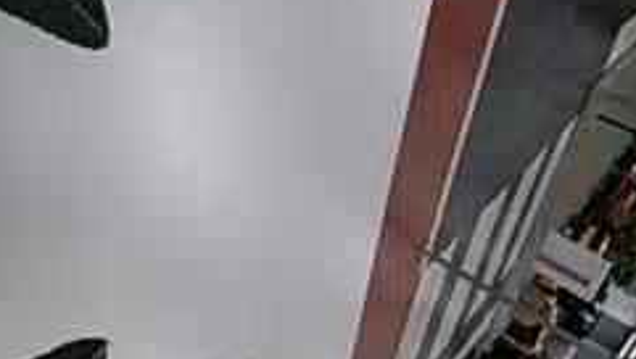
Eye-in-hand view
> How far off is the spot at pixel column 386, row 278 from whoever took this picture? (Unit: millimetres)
3415mm
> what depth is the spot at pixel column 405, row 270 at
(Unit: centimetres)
361.8cm
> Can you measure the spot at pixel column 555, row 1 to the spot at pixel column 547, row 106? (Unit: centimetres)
119.2cm
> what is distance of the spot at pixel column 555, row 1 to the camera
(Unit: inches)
138.5in
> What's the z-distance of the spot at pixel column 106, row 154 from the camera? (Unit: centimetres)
29.5cm
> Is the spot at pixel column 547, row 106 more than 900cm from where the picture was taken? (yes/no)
no
